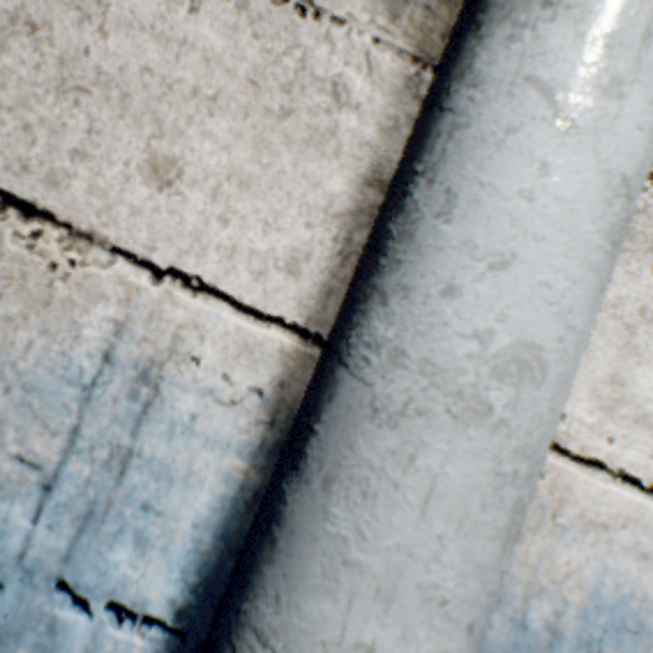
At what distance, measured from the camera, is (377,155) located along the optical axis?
0.83m

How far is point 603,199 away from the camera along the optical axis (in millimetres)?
698

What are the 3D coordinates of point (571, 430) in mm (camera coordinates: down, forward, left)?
(109, 922, -259)

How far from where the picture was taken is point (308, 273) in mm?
808

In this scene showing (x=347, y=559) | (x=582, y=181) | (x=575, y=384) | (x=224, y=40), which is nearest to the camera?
(x=347, y=559)

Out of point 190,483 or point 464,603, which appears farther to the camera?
point 190,483

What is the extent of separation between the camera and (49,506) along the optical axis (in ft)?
2.36

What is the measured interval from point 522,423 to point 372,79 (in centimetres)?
40

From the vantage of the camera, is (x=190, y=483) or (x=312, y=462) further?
(x=190, y=483)

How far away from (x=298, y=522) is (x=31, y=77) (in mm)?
503

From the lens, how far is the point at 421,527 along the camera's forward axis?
644mm

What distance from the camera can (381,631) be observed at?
634 mm

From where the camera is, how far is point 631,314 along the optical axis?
95 cm

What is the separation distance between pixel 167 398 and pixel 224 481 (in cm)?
11

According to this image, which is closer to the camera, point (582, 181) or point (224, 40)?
point (582, 181)

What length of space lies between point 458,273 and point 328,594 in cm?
29

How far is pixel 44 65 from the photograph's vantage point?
27.5 inches

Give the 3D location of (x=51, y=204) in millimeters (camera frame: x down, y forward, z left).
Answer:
(-125, 707, 281)

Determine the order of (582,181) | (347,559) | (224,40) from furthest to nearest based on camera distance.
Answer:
(224,40) > (582,181) > (347,559)

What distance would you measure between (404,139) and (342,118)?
3.0 inches

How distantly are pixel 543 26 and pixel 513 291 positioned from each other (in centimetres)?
25

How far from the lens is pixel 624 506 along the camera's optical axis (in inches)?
37.3

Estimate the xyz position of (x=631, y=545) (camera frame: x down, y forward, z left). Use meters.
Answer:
(0.24, 0.95, -0.32)
